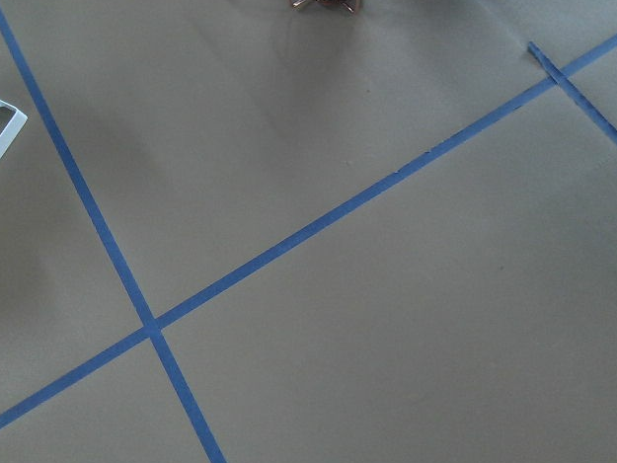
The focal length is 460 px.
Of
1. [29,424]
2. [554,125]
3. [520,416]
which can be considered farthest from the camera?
[554,125]

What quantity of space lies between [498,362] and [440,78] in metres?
0.245

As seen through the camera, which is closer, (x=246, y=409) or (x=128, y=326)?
(x=246, y=409)

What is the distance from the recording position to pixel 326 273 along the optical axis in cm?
36.8

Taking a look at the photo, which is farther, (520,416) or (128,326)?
(128,326)

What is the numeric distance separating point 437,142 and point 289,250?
156 mm

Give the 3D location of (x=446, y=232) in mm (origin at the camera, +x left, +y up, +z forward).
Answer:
(-111, -1, 369)

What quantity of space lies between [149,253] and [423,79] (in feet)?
0.926

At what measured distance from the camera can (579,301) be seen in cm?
34.5

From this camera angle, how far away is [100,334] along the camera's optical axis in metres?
0.368

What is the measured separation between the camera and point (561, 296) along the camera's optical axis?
34.8 centimetres

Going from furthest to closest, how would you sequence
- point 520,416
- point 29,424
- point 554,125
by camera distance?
point 554,125, point 29,424, point 520,416

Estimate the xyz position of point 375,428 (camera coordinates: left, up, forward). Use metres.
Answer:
(-0.049, -0.143, 0.332)

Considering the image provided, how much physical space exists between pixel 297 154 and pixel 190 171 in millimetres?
96

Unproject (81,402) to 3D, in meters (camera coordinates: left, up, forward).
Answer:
(0.175, -0.132, 0.353)

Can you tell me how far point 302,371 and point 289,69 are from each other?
267 mm

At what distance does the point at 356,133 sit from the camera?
401 mm

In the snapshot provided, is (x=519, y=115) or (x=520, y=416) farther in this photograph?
(x=519, y=115)

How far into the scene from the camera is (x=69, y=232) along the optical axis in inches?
15.55

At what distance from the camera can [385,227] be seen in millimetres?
375

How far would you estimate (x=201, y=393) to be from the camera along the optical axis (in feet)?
1.143

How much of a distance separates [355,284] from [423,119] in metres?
0.157

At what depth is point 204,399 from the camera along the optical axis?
0.347m
